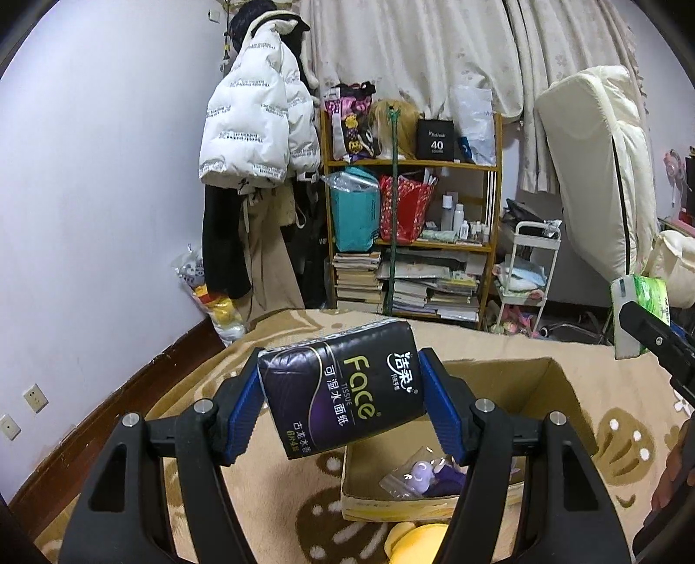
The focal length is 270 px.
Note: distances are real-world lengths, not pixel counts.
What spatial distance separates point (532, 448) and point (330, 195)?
103.3 cm

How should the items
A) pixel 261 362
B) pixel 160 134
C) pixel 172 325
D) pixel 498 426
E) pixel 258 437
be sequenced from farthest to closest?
pixel 172 325 > pixel 160 134 > pixel 258 437 > pixel 261 362 > pixel 498 426

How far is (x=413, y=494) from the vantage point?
205 millimetres

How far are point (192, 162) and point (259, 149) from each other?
546 millimetres

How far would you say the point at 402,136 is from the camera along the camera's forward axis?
903 mm

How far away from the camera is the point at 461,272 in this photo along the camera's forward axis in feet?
3.594

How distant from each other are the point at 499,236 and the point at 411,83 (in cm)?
77.6

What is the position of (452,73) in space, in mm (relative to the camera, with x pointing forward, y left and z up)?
(807, -463, 895)

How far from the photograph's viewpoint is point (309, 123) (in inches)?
32.79

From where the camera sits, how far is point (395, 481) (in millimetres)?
224

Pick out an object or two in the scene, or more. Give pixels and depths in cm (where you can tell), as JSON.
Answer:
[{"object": "yellow plush toy", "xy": [416, 540]}, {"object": "open brown cardboard box", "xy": [560, 385], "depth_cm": 21.5}]

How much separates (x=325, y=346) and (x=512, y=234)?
0.930 metres

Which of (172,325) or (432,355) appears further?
(172,325)

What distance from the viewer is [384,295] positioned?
45.30 inches

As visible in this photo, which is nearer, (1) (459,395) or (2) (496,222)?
(1) (459,395)

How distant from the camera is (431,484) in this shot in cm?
21.1

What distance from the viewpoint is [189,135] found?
36.33 inches

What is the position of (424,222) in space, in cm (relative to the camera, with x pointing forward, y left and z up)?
(111.5, -35.2, 26.6)
